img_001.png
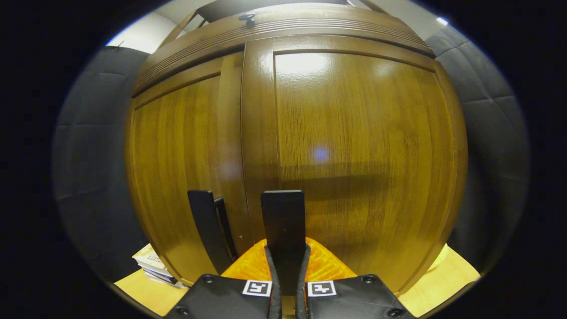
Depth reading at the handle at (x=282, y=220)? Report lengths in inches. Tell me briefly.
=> It's about 4.2 inches away.
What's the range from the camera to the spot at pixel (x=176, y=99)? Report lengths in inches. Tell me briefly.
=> 6.1 inches from the camera.
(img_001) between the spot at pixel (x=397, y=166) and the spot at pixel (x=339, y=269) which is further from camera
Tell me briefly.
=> The spot at pixel (x=397, y=166) is the farther one.
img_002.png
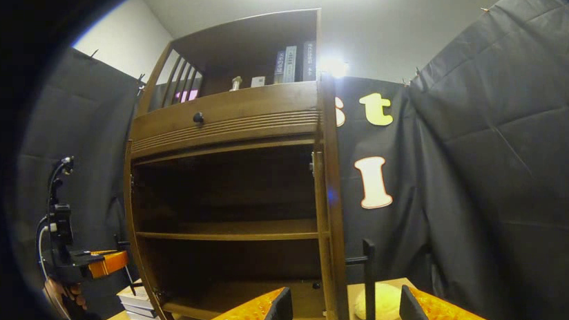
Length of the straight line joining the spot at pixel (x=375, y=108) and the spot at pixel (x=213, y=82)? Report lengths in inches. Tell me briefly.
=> My estimate is 16.6 inches.
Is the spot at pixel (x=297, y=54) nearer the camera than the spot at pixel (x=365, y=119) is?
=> Yes
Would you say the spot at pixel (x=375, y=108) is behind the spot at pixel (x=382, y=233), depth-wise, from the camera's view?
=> Yes
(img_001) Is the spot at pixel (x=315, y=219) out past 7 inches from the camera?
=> No
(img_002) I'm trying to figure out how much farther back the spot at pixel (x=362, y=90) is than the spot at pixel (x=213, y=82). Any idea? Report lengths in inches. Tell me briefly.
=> I'd say 7.9 inches.
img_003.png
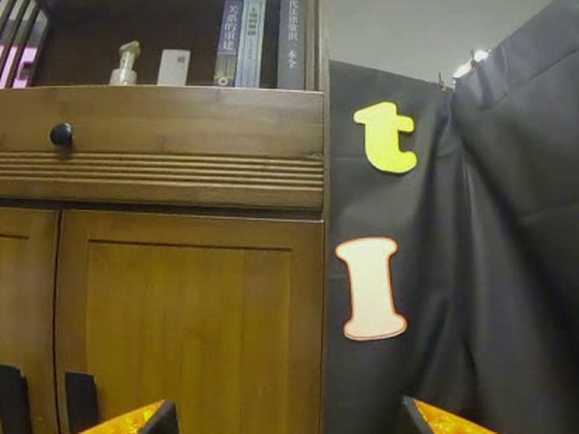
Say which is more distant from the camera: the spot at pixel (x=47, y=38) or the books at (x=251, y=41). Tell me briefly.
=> I'd go with the spot at pixel (x=47, y=38).
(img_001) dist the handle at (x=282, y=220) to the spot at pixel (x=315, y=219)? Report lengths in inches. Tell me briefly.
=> It's about 1.9 inches.
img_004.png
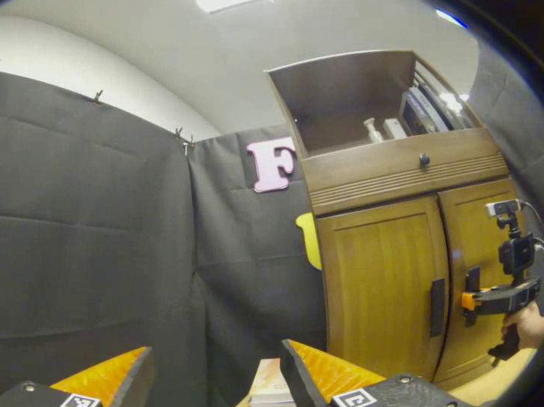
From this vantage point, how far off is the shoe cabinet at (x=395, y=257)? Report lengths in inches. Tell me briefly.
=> 14.3 inches.
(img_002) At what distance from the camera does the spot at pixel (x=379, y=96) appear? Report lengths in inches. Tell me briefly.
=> Roughly 22.6 inches from the viewpoint.
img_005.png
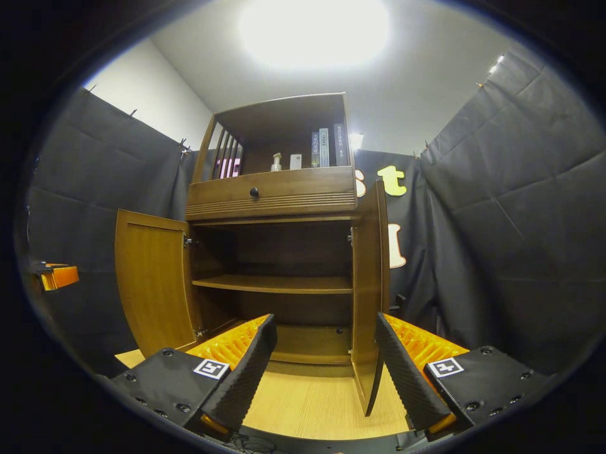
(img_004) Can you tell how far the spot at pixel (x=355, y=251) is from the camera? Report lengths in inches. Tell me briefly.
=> Roughly 15.2 inches.
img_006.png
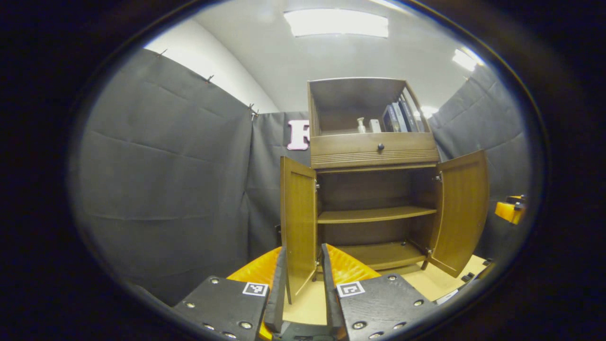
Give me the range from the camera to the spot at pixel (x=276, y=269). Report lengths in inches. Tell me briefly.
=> Somewhere near 3.5 inches.
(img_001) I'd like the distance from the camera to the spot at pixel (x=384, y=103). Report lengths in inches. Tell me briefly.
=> Close to 4.8 inches.
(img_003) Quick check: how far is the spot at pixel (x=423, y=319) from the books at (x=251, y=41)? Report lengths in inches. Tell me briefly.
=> Estimated: 36.4 inches.
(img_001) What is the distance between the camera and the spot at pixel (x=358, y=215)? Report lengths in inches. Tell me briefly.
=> I'd say 5.3 inches.
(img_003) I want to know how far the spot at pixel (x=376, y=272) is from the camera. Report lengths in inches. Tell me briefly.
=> Looks like 45.9 inches.
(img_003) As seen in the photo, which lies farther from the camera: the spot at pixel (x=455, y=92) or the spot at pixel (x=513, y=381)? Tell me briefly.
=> The spot at pixel (x=455, y=92), by depth.
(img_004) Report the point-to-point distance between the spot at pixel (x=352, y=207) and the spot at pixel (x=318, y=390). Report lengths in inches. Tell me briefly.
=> That's roughly 14.4 inches.
